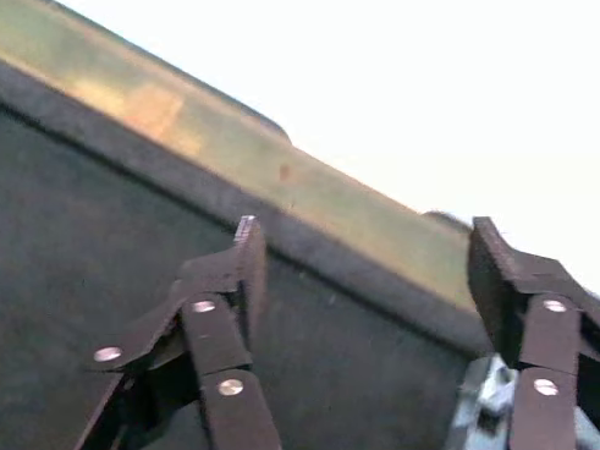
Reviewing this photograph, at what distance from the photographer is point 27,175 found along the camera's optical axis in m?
0.25

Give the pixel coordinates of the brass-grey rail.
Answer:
(116, 105)

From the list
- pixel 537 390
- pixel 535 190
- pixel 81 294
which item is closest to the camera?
pixel 537 390

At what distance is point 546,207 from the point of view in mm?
336

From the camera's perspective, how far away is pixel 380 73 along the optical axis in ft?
1.16

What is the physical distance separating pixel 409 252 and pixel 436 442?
92 mm

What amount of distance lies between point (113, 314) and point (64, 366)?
0.03 meters

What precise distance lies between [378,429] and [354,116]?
7.32 inches

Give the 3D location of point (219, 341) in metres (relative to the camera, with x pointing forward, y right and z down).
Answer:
(0.099, -0.015, 0.021)

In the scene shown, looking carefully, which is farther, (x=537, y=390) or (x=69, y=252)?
(x=69, y=252)

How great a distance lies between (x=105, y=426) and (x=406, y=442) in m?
0.19

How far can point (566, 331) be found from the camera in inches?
3.85

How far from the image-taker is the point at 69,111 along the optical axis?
0.26m

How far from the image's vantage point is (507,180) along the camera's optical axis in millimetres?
339

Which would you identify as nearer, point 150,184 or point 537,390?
point 537,390

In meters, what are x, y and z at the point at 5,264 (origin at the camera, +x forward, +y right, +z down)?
(0.231, -0.123, 0.017)

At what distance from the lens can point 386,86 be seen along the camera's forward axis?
351 millimetres

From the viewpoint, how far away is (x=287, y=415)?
0.776 feet
